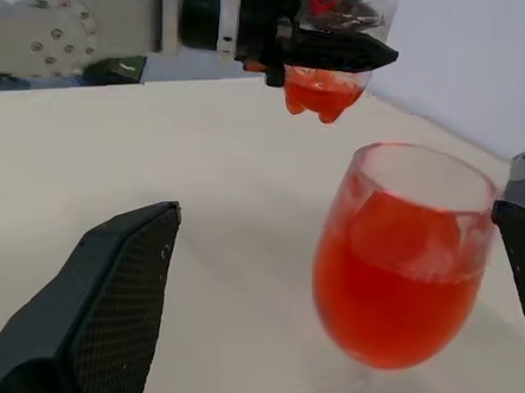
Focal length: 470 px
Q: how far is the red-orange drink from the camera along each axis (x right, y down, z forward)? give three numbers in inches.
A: [0.9, -2.1, 12.4]
